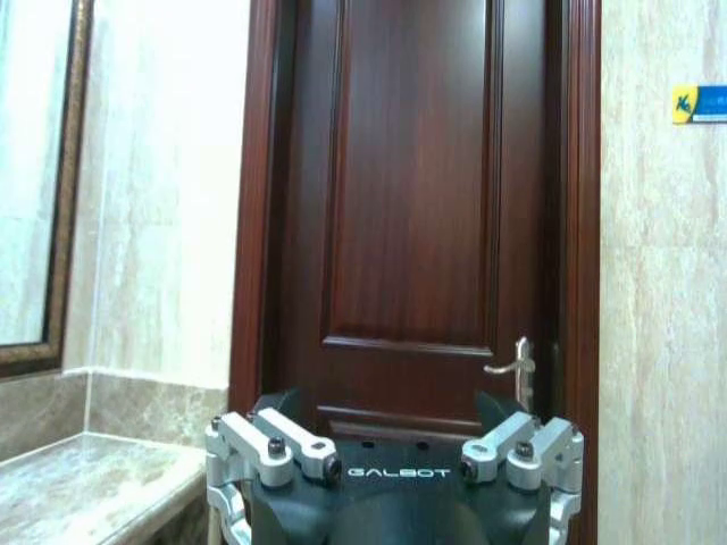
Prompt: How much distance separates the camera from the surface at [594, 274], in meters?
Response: 0.788m

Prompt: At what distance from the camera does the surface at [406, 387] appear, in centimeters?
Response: 93.1cm

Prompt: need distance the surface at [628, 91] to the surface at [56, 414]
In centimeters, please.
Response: 139.5cm

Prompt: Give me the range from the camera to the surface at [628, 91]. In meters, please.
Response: 0.825m

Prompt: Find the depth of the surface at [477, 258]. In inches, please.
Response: 36.8in

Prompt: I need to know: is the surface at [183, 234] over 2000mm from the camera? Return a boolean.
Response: false

